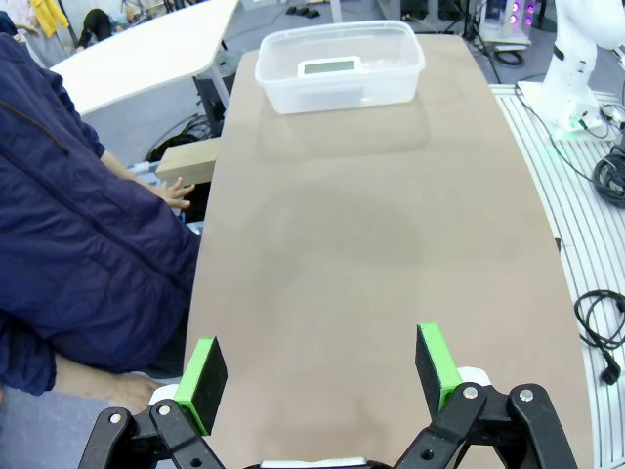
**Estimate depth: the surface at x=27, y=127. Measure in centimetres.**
36.1 cm.

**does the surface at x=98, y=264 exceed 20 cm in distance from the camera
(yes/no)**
Yes.

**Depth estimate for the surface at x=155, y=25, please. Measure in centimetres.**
115.5 cm.

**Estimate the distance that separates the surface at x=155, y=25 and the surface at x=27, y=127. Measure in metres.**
1.093 m.

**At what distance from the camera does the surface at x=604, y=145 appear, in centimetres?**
72.0 cm.

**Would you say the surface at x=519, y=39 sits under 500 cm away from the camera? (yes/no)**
Yes.

